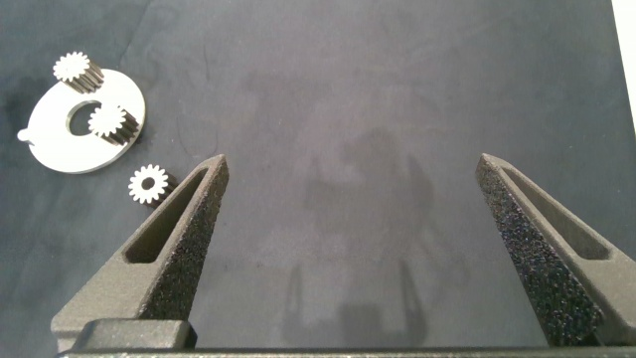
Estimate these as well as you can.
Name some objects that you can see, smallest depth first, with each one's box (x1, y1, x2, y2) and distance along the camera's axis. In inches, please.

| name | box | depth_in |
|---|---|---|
| small metal gear | [128, 164, 178, 208] | 13.4 |
| small metal gear | [88, 103, 139, 145] | 13.7 |
| small metal gear | [53, 52, 103, 93] | 14.6 |

